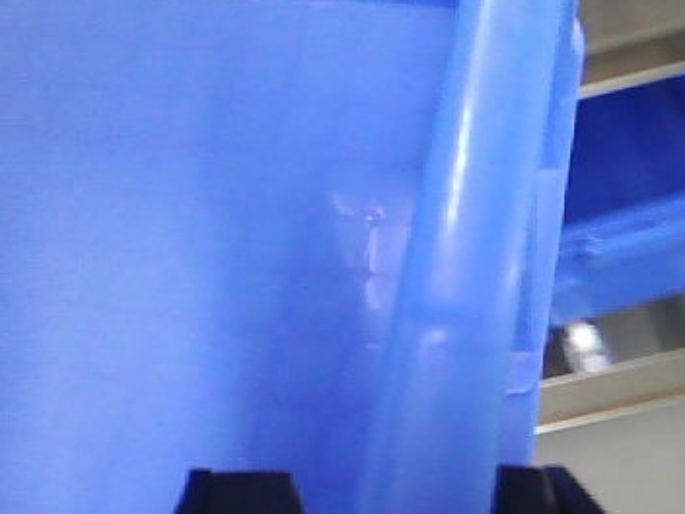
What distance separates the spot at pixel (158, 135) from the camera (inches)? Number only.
13.0

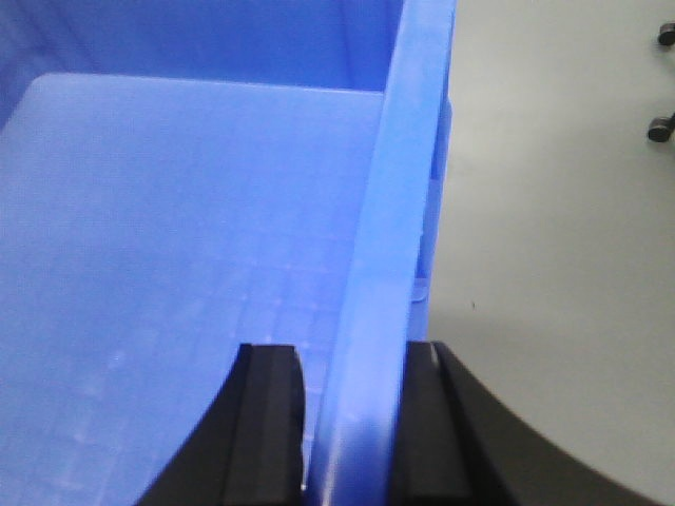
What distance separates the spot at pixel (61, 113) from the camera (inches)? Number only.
16.9

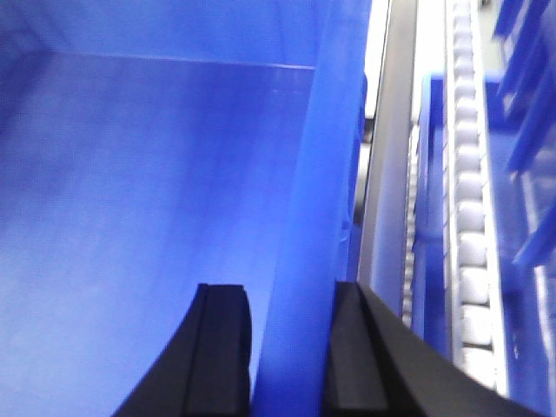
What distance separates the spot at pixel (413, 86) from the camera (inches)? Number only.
18.2

